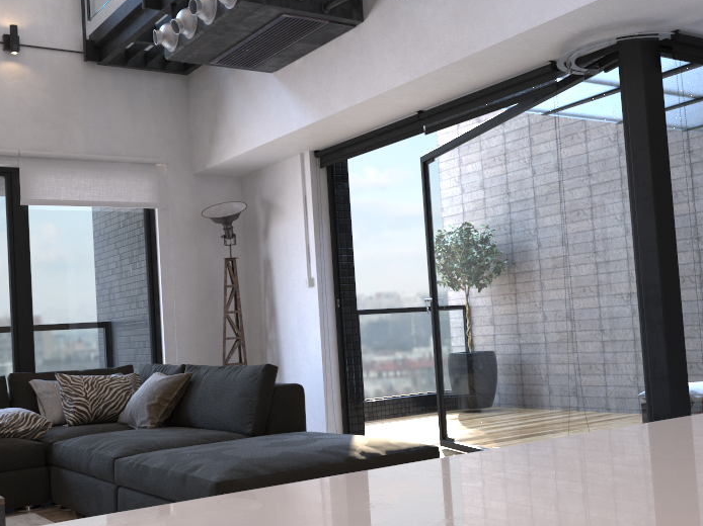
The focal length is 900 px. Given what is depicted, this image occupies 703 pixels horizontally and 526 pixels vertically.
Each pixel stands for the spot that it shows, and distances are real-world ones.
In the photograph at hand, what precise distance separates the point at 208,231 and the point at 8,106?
162cm

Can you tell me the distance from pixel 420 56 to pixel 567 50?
0.71 meters

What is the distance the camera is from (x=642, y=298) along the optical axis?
13.1 ft

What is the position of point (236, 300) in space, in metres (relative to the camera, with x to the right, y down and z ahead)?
(-0.83, 0.28, 6.50)

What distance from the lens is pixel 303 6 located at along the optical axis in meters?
4.61

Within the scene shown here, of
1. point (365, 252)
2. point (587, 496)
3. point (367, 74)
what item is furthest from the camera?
point (365, 252)

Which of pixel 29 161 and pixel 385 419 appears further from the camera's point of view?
pixel 385 419

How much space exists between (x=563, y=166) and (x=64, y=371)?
3210mm

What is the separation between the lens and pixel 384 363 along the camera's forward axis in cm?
881

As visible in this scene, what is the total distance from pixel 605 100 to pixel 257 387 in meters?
2.15

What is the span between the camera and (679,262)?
4047 millimetres

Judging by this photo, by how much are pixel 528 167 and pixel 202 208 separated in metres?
2.65

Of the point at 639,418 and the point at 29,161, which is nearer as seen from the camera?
the point at 639,418

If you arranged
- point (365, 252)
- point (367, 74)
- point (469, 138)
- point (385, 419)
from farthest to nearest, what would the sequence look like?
point (365, 252)
point (385, 419)
point (469, 138)
point (367, 74)

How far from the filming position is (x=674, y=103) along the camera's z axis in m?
4.14

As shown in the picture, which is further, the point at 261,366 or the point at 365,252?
the point at 365,252

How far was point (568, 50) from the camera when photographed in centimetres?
417

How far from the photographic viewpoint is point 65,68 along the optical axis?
20.2 feet

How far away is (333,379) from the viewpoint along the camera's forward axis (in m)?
5.97

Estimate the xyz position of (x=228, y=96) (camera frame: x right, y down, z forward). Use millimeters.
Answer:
(-839, -1135, 6133)

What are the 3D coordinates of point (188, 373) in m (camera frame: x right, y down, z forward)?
(-0.89, 0.61, 4.89)

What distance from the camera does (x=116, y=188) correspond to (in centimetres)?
627

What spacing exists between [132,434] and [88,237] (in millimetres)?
2208
